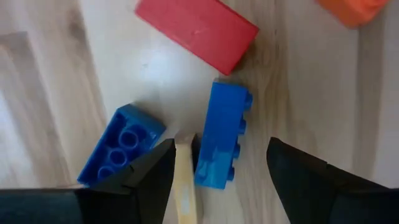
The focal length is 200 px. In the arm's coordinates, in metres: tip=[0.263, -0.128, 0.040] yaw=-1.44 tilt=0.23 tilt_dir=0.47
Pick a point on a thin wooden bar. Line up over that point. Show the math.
Thin wooden bar: pixel (184, 179)
Where the gripper would land: (219, 145)
Gap right in the picture: about -0.023 m
Gap up in the picture: about -0.026 m
Picture right, in the arm's axes = (cos(yaw), sin(yaw)) = (cos(-1.44), sin(-1.44)) = (0.130, -0.991)
Picture up, in the arm's axes = (-sin(yaw), cos(yaw)) = (0.991, 0.130)
Move = gap right * picture right + gap up * picture up = -0.023 * (0.130, -0.991) + (-0.026) * (0.991, 0.130) = (-0.029, 0.019) m
Goal = tip + move = (0.263, -0.128) + (-0.029, 0.019) = (0.234, -0.109) m
Distance to move = sqrt((-0.029)^2 + 0.019^2) = 0.035 m
Lined up before the move (within 0.02 m)? 0.035 >= 0.02, so no
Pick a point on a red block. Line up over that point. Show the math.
Red block: pixel (196, 32)
Where the gripper would land: (219, 145)
Gap right in the picture: about -0.013 m
Gap up in the picture: about 0.062 m
Picture right, in the arm's axes = (cos(yaw), sin(yaw)) = (cos(-1.44), sin(-1.44)) = (0.130, -0.991)
Picture up, in the arm's axes = (-sin(yaw), cos(yaw)) = (0.991, 0.130)
Move = gap right * picture right + gap up * picture up = -0.013 * (0.130, -0.991) + 0.062 * (0.991, 0.130) = (0.060, 0.021) m
Goal = tip + move = (0.263, -0.128) + (0.060, 0.021) = (0.323, -0.107) m
Distance to move = sqrt(0.060^2 + 0.021^2) = 0.064 m
Lined up before the move (within 0.02 m)? 0.064 >= 0.02, so no
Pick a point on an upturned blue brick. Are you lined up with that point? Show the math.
Upturned blue brick: pixel (122, 152)
Where the gripper would land: (219, 145)
Gap right in the picture: about -0.064 m
Gap up in the picture: about -0.009 m
Picture right, in the arm's axes = (cos(yaw), sin(yaw)) = (cos(-1.44), sin(-1.44)) = (0.130, -0.991)
Picture up, in the arm's axes = (-sin(yaw), cos(yaw)) = (0.991, 0.130)
Move = gap right * picture right + gap up * picture up = -0.064 * (0.130, -0.991) + (-0.009) * (0.991, 0.130) = (-0.017, 0.062) m
Goal = tip + move = (0.263, -0.128) + (-0.017, 0.062) = (0.246, -0.066) m
Distance to move = sqrt((-0.017)^2 + 0.062^2) = 0.064 m
Lined up (within 0.02 m)? 0.064 >= 0.02, so no
